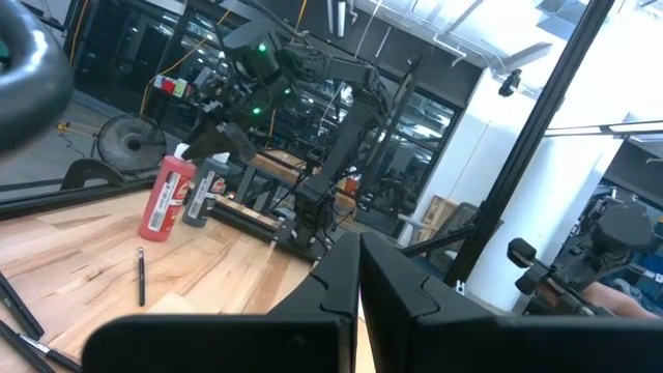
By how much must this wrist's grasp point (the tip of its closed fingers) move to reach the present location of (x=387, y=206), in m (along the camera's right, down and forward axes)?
(0.377, 0.100, 2.287)

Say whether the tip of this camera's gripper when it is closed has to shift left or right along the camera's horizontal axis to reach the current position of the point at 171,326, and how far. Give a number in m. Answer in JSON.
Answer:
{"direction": "left", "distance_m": 0.027}

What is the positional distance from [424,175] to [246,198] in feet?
9.031

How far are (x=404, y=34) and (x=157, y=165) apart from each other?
326.8 cm

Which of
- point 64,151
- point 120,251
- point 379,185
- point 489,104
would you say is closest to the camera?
point 120,251

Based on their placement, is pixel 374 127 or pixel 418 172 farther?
pixel 418 172

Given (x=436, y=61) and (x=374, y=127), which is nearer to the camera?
(x=374, y=127)

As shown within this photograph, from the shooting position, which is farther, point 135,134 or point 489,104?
point 489,104

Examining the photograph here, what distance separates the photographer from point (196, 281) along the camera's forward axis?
19.49 inches

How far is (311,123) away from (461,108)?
6.313 ft

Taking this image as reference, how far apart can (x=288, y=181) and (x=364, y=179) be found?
654 millimetres

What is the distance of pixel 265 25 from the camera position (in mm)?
496

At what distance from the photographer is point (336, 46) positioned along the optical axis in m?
4.291

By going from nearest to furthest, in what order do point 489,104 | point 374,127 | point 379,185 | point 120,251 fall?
point 120,251
point 374,127
point 379,185
point 489,104

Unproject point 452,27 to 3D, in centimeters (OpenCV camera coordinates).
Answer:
(136.1, -186.4, 382.3)

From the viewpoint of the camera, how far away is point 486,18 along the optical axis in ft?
11.171

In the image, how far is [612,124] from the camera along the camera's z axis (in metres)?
3.150

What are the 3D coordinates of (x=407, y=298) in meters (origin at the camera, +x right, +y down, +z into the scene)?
(0.014, 0.021, 0.065)

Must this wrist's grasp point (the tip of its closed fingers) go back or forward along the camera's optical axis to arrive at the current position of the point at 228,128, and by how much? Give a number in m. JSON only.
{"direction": "forward", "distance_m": 0.392}

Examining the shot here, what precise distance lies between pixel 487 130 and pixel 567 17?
1.897m

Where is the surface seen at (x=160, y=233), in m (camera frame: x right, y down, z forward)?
(-0.287, 0.072, 0.553)

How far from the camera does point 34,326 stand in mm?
304

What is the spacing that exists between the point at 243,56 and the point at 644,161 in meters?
4.834

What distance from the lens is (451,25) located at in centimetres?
379.1

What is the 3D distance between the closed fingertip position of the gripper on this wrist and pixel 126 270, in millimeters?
450

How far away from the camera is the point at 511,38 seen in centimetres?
355.3

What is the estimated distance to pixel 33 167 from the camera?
8.119 ft
